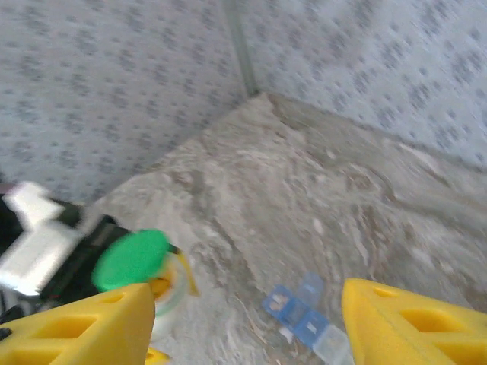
The alignment correction needed for the pill box at (304, 318) in the tool frame is 7.8 cm to the right and 25.1 cm down.
In the pointing direction, the distance still to close between the jaws and the pill box at (304, 318) is 20.2 cm.
The green cap at (130, 259) lies to the gripper's left.
The along-axis distance from the fingertips to the green cap at (130, 259) works out to 4.8 cm.
